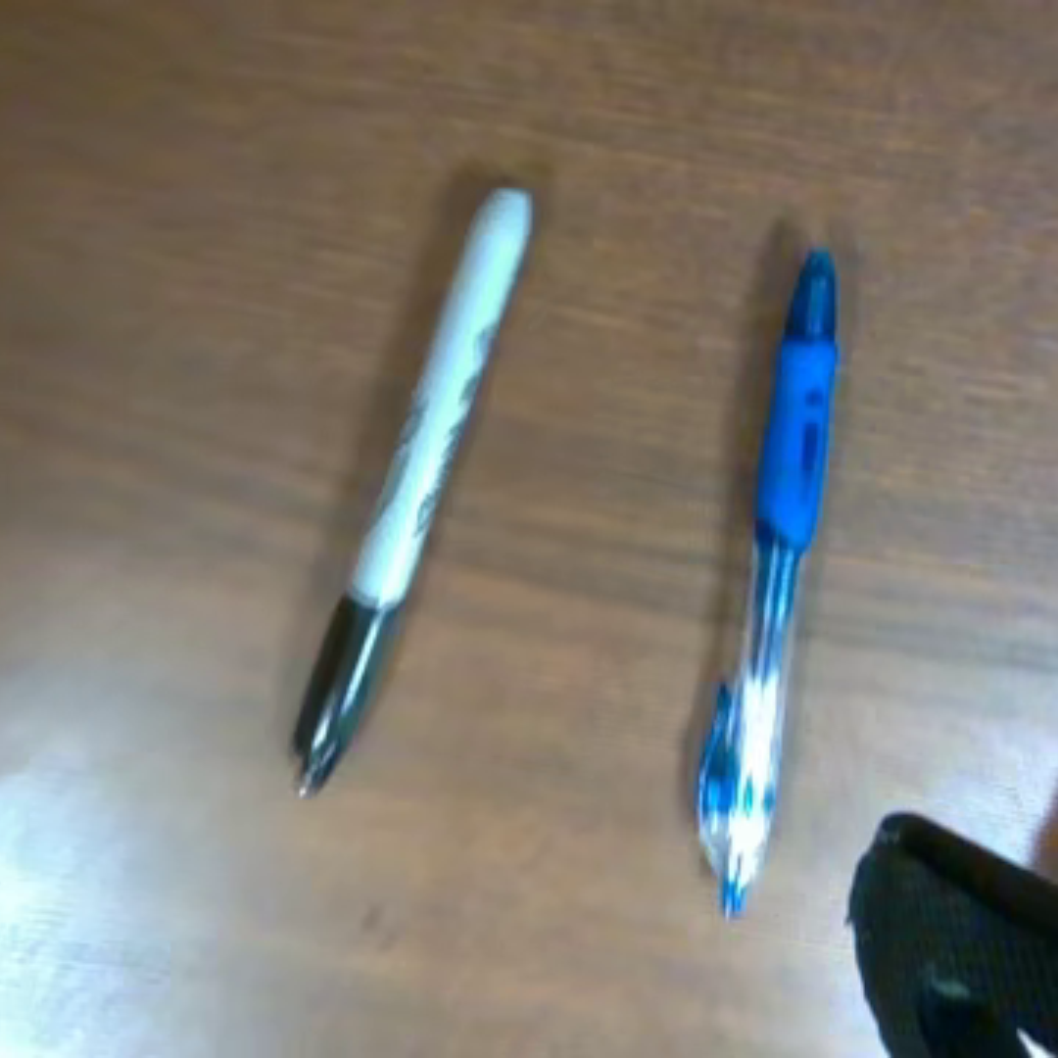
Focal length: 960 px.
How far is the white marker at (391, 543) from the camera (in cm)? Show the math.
Physical span ≈ 14.1 cm
Endpoints: (303, 791), (516, 193)
Span in pixels = √((516 - 303)² + (791 - 193)²) = 635 px
Depth = focal length × physical span / span in pixels = 960 × 14.1 / 635 = 21.3 cm
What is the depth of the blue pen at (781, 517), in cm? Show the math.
Physical span ≈ 14.0 cm
Endpoints: (720, 890), (825, 255)
Span in pixels = √((825 - 720)² + (890 - 255)²) = 644 px
Depth = focal length × physical span / span in pixels = 960 × 14.0 / 644 = 20.9 cm
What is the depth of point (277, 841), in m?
0.23
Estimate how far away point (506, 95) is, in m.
0.18
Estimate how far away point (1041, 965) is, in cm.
6.8
